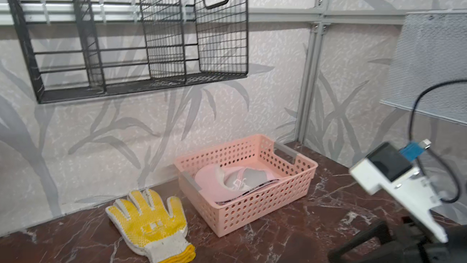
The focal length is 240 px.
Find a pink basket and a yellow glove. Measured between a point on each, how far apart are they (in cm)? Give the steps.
Pink basket: pixel (249, 151), depth ~ 73.1 cm
Yellow glove: pixel (153, 230), depth ~ 49.7 cm
Gap in the image plane ~ 28.1 cm
Depth gap = 73.1 - 49.7 = 23.4 cm
Straight-line distance = sqrt(gap in the image plane**2 + depth gap**2) = sqrt(28.1**2 + 23.4**2) = 36.6 cm
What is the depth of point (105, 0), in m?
0.481
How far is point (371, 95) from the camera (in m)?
0.695
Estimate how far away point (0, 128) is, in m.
0.466
